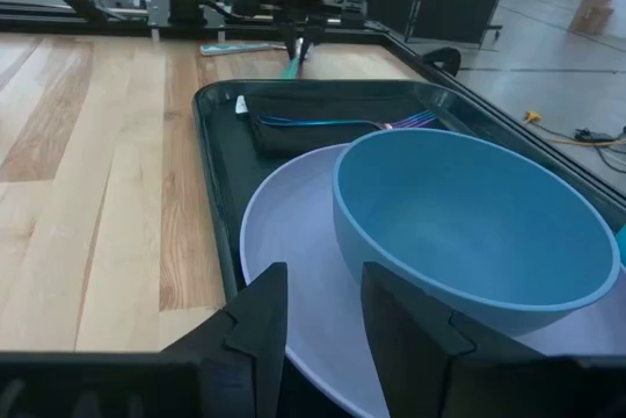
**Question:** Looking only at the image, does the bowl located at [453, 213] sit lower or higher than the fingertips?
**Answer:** higher

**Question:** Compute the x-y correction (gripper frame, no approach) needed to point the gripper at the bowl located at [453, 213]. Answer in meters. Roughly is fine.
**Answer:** right 0.11 meters and down 0.05 meters

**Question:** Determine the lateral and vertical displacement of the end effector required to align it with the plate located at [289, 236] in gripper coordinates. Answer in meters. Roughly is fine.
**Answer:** left 0.01 meters and down 0.06 meters

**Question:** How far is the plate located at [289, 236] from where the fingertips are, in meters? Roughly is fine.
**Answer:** 0.17 meters

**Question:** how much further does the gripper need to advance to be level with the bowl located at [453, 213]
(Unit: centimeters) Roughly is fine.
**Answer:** 17 centimeters

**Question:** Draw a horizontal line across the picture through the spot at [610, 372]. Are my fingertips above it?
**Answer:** yes

